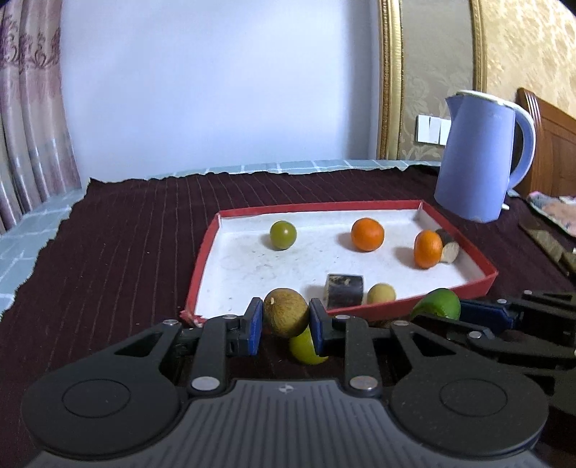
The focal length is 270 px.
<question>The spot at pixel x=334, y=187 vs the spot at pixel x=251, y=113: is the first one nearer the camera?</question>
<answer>Yep.</answer>
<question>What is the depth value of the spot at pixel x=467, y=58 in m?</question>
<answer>0.579</answer>
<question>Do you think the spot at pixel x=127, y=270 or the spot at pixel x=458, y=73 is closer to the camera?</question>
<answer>spot at pixel x=127, y=270</answer>
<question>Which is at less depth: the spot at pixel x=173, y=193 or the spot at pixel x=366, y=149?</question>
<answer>spot at pixel x=173, y=193</answer>
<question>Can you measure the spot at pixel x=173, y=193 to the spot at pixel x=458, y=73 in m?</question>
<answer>0.909</answer>
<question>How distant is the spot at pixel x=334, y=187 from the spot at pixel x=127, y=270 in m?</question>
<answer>0.388</answer>
